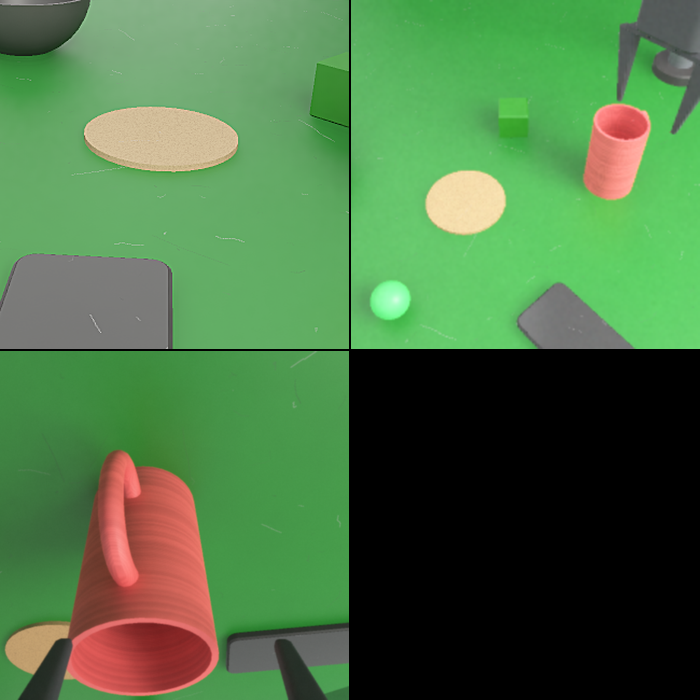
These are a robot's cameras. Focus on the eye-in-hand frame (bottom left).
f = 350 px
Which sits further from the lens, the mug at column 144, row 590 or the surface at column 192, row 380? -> the surface at column 192, row 380
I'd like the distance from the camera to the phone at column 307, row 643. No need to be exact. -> 34 cm
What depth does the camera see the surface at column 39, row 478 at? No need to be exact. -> 21 cm
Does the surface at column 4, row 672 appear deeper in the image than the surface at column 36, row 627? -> yes
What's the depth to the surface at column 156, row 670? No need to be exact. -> 18 cm
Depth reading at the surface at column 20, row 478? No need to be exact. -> 21 cm
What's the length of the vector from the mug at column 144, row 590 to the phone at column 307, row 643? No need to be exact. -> 27 cm
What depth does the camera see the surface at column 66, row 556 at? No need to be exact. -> 26 cm
